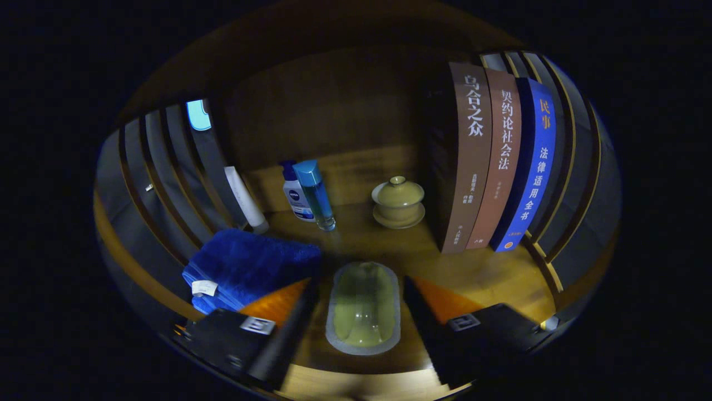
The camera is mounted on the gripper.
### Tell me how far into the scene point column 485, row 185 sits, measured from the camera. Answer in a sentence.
The photo places point column 485, row 185 at a depth of 15.3 cm.

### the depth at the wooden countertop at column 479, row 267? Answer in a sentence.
The camera's distance to the wooden countertop at column 479, row 267 comes out to 19.3 cm.

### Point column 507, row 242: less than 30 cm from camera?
yes

